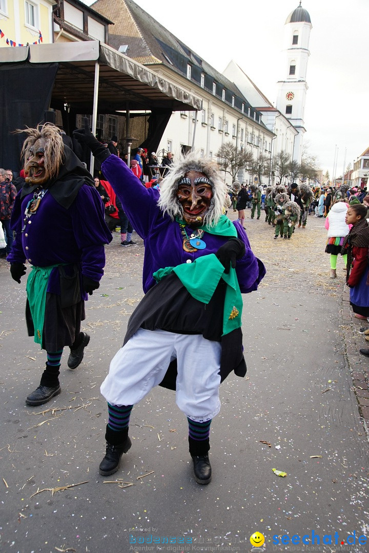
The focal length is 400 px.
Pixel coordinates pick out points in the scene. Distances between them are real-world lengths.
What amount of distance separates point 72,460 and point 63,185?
1913mm

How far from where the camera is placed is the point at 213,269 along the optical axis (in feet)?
7.18

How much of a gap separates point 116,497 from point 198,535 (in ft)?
1.66

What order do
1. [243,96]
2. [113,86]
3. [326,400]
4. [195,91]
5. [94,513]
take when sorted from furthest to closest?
[243,96] → [195,91] → [113,86] → [326,400] → [94,513]

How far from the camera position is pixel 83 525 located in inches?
81.4

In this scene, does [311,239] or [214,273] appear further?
[311,239]

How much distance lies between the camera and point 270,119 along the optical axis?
6372 cm

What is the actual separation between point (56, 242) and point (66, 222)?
173mm

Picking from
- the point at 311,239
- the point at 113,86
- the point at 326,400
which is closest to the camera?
the point at 326,400

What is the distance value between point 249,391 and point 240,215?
14305mm

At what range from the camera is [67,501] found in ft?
7.30

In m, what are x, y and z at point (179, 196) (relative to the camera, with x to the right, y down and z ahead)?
(-0.03, -0.47, 2.35)

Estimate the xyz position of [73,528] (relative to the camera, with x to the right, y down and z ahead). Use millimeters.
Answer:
(-565, 1277, 2051)

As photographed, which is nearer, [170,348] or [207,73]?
[170,348]

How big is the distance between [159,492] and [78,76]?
11.3 metres

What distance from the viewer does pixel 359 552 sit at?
1.98 meters

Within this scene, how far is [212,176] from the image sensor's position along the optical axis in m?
2.40

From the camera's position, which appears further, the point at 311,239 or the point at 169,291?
the point at 311,239

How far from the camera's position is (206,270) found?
2.19 m

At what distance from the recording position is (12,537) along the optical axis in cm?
199

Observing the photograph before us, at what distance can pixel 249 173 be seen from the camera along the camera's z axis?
4881 cm

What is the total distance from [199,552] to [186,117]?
33.2 metres

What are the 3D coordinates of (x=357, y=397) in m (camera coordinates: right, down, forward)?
(1.49, 1.04, 3.48)
